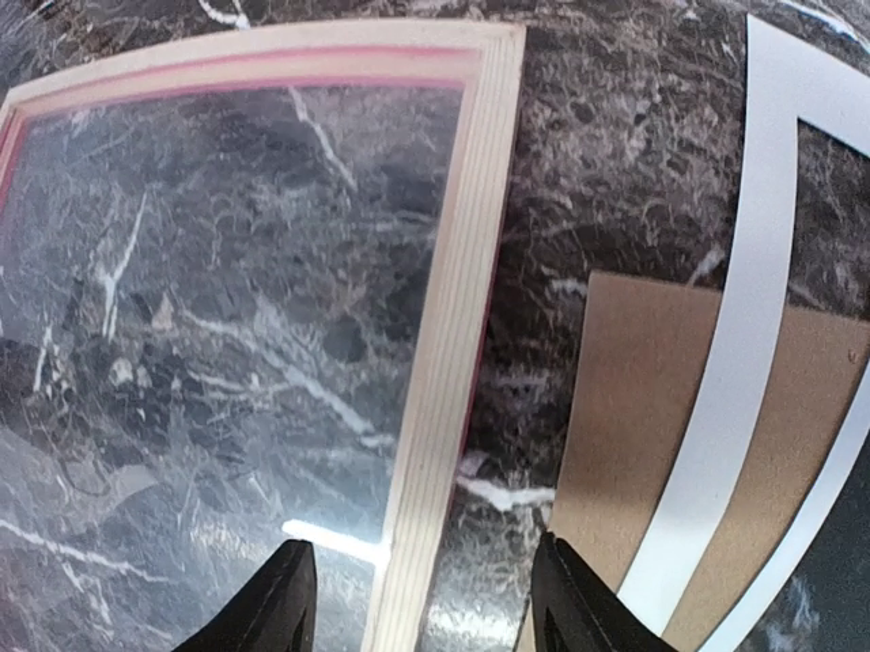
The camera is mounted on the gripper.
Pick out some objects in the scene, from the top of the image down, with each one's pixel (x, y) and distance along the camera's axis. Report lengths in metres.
1. wooden picture frame: [483, 60]; 0.159 m
2. white frame: [790, 80]; 0.135 m
3. brown cardboard sheet: [646, 342]; 0.137 m

